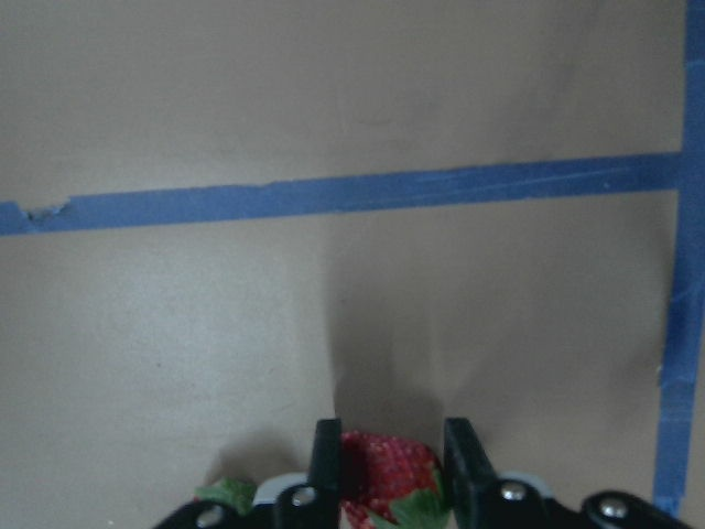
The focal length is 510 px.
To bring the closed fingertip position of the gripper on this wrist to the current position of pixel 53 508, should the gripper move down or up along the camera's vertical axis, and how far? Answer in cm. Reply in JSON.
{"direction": "down", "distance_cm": 2.5}

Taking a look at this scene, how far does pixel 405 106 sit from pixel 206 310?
0.083 m

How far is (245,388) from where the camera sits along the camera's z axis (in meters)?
0.159

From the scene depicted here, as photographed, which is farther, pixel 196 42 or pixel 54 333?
pixel 54 333

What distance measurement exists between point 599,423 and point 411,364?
0.200ft

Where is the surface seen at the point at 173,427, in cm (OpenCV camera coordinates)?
(-5.8, 5.2, 16.4)

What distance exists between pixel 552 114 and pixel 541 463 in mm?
106

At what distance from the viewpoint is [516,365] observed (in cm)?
15.3

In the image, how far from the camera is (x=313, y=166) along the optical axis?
0.142 m

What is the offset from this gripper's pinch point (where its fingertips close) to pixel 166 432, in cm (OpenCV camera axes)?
(-7.3, -0.4, 0.4)

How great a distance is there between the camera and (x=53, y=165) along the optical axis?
0.145 metres

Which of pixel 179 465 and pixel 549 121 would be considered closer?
pixel 549 121

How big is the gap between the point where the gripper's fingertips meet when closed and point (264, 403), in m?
0.043

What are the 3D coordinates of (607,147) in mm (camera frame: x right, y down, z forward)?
(68, -32, 137)

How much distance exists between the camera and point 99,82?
0.457 ft

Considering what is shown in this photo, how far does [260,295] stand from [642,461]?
5.07 inches

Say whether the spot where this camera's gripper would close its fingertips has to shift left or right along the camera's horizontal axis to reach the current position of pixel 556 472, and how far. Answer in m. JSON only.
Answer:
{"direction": "right", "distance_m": 0.052}

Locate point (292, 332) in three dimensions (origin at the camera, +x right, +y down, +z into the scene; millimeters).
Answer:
(-19, 20, 154)

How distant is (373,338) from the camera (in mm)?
153

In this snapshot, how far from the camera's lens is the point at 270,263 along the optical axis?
14.9cm

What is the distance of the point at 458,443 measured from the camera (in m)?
0.140

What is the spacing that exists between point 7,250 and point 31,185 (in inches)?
0.87

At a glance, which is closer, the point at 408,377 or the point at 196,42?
the point at 196,42

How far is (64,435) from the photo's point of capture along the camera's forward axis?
0.167 m

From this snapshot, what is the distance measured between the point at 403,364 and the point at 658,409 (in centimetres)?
7.8
